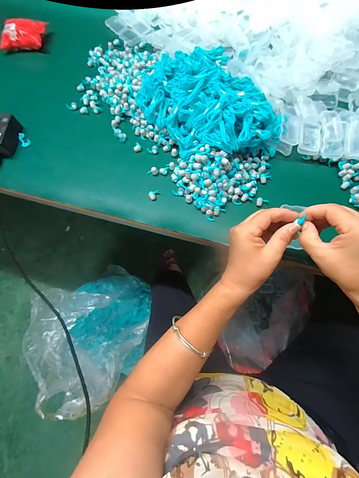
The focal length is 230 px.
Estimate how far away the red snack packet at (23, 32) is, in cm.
53.1
